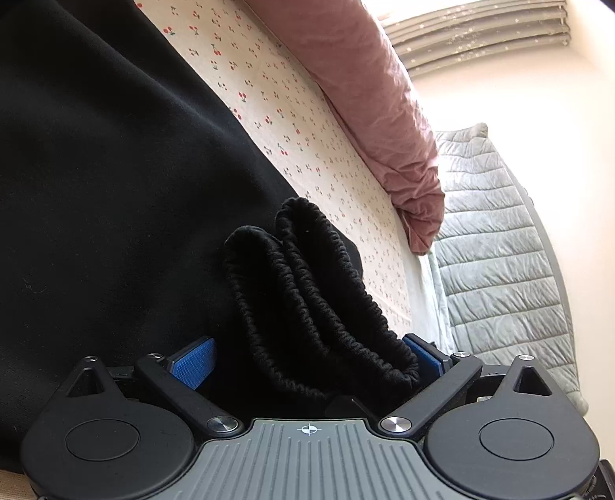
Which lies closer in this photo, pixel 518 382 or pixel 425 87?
pixel 518 382

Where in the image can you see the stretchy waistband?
(310,293)

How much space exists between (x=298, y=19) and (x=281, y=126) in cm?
22.5

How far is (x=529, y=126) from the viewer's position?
4.263ft

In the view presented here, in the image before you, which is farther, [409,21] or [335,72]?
[409,21]

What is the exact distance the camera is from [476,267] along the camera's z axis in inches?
41.79

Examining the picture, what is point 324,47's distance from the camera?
41.6cm

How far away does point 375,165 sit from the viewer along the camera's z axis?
69.2cm

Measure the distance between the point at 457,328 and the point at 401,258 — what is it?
505mm

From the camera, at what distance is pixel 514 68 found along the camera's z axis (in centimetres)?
149.5

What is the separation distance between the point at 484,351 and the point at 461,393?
41.65 inches

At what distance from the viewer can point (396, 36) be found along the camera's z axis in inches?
65.34

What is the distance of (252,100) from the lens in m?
0.277

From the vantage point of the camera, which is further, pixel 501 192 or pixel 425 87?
pixel 425 87

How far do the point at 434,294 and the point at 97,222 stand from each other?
3.685 ft

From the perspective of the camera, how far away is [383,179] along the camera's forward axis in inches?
28.95

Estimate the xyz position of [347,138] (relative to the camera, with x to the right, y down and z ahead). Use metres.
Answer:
(0.088, -0.246, 0.612)

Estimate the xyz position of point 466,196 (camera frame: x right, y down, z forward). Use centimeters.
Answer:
(76.3, -26.3, 125.0)
